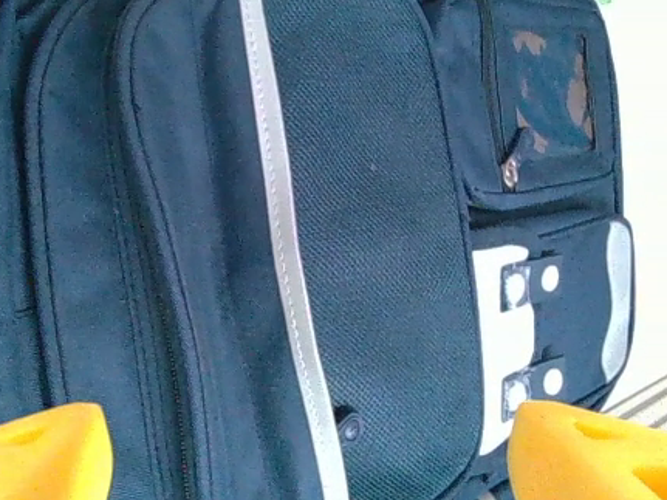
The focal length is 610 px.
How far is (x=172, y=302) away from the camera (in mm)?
199

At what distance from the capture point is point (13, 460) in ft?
0.237

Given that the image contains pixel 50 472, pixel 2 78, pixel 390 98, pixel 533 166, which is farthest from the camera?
pixel 533 166

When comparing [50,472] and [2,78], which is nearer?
[50,472]

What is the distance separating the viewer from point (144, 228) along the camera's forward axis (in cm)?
20.0

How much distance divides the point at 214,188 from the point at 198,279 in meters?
0.032

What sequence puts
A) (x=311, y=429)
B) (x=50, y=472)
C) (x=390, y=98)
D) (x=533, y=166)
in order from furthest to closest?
(x=533, y=166) → (x=390, y=98) → (x=311, y=429) → (x=50, y=472)

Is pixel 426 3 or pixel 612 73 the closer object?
pixel 426 3

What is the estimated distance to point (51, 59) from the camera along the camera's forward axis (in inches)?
7.43

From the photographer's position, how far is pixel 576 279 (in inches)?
14.61

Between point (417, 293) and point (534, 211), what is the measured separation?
4.55 inches

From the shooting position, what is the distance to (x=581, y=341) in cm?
38.1

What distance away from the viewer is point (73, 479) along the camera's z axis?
0.268 ft

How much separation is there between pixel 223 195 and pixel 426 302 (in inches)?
4.47

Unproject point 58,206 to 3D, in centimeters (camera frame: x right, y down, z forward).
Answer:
(-8.8, -1.4, 18.9)

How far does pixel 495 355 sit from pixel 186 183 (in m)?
0.191

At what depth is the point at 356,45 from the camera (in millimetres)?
242

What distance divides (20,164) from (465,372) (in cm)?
20.8

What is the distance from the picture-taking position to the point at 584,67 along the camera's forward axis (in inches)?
15.19

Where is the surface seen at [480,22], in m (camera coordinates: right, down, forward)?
(0.078, -0.121, 0.320)

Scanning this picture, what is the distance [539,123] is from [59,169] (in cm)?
27.2

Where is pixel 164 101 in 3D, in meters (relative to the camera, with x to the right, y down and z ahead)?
(-0.057, -0.050, 0.199)
